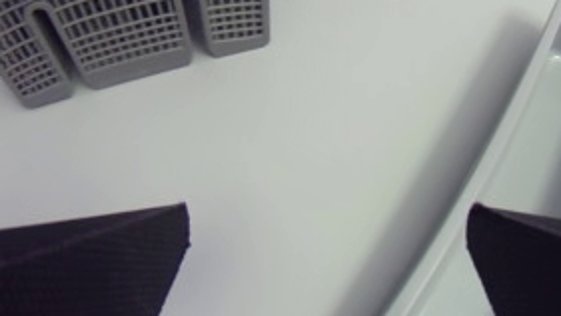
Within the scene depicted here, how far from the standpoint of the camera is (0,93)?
33.9 cm

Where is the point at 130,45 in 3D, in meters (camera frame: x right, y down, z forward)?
(-0.107, -0.077, 0.302)

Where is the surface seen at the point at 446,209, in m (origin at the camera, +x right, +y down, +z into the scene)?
(0.106, 0.035, 0.280)

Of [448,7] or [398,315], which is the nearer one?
[398,315]

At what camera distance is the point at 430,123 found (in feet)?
1.012

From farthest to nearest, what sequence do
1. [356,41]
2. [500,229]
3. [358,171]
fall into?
[356,41]
[358,171]
[500,229]

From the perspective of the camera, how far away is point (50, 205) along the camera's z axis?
29.4cm

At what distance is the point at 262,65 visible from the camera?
1.106ft

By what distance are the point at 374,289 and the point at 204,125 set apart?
0.158 metres

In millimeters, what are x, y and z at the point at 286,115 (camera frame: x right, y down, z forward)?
(4, -30, 317)

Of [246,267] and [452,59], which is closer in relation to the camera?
[246,267]

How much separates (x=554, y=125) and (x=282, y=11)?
23.7 centimetres

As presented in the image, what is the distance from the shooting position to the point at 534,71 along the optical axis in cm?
25.8

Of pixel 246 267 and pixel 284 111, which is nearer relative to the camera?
pixel 246 267

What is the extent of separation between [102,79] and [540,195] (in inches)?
12.91

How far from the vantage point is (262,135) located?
1.021 feet

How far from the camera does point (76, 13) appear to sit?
26.2 cm

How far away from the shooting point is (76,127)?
320 millimetres

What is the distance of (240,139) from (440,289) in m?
0.163

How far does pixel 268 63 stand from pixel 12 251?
0.298 m

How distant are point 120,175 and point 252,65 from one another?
0.417 ft

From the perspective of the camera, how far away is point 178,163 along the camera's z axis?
0.304 meters

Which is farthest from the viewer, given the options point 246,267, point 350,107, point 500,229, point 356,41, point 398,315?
point 356,41
